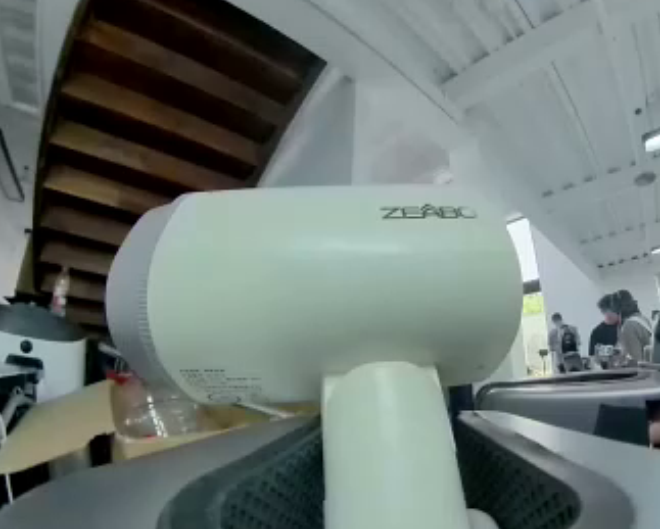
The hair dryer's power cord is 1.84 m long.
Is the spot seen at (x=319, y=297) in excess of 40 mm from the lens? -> Yes
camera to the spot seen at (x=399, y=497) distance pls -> 59 mm
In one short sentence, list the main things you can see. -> There is a pale green hair dryer, a wooden staircase, a cardboard box, a clear plastic bottle and some people in the background.
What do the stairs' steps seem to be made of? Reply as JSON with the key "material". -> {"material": "wood"}
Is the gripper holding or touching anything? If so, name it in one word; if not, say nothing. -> Hairdryer
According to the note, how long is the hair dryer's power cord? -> 1.84 m
